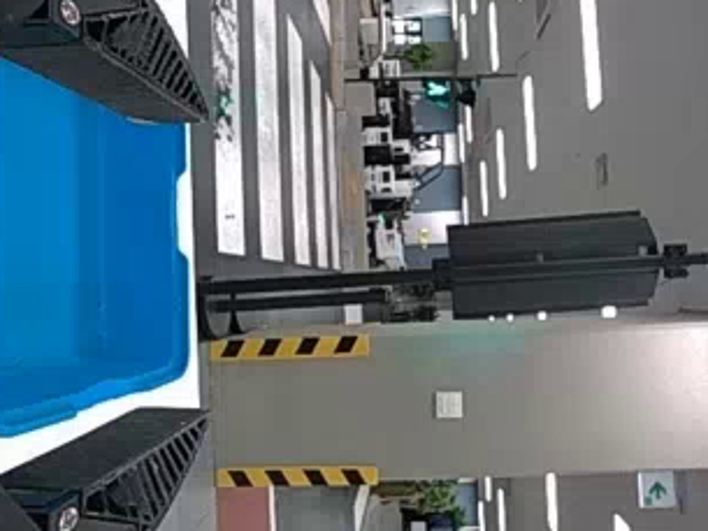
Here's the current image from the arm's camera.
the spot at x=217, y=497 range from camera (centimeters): 258
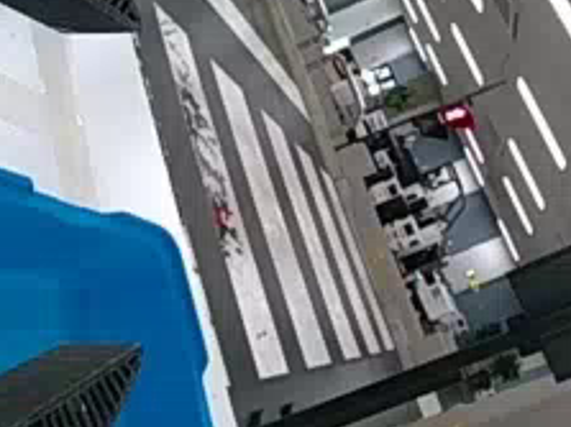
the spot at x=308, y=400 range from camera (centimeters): 314
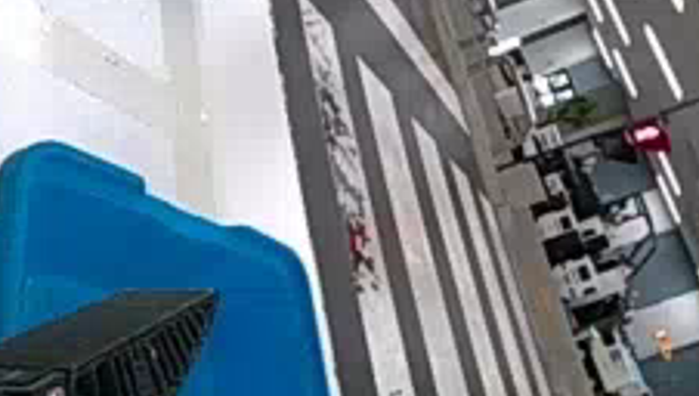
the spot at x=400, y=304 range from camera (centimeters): 325
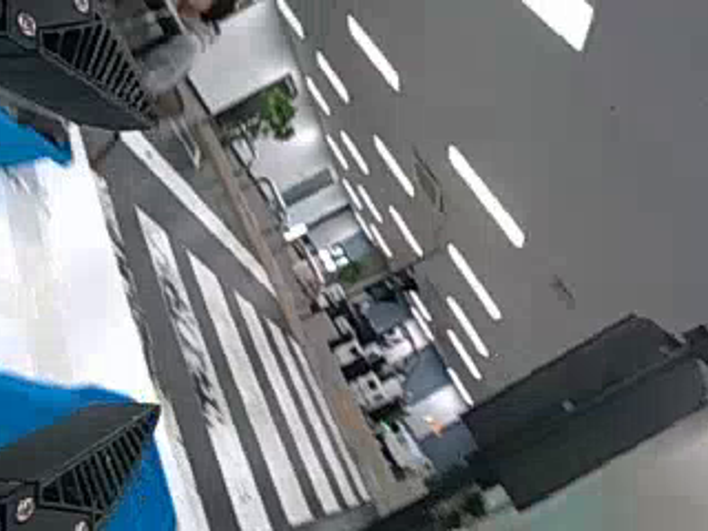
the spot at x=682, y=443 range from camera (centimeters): 207
